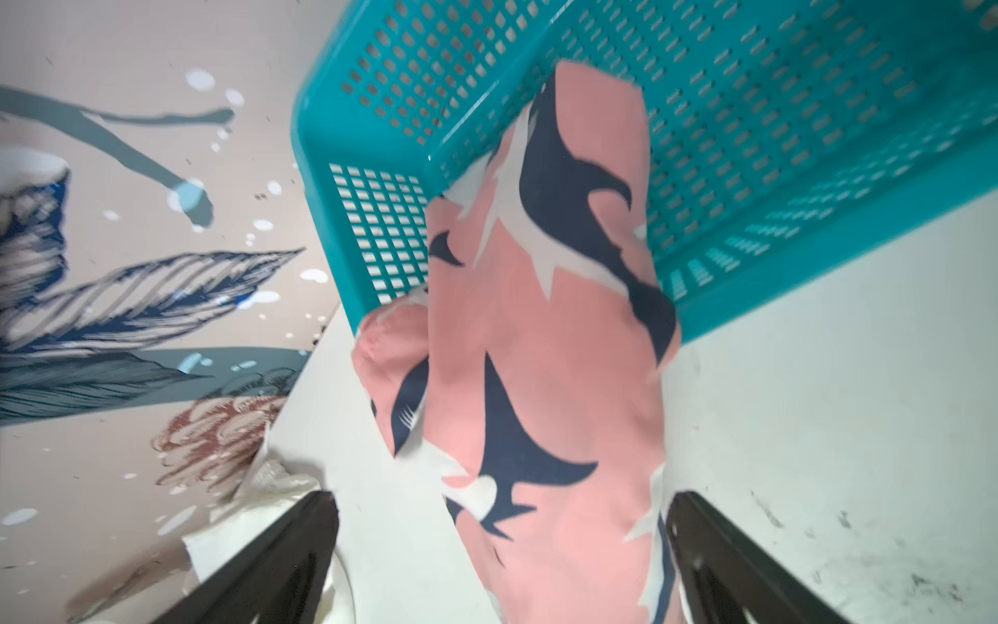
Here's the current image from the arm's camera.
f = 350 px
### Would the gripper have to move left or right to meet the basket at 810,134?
Right.

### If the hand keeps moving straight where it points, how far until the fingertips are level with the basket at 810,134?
Roughly 15 centimetres ahead of the tips.

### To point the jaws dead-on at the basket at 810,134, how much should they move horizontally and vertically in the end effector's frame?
The gripper should go 17 centimetres right and 8 centimetres up.

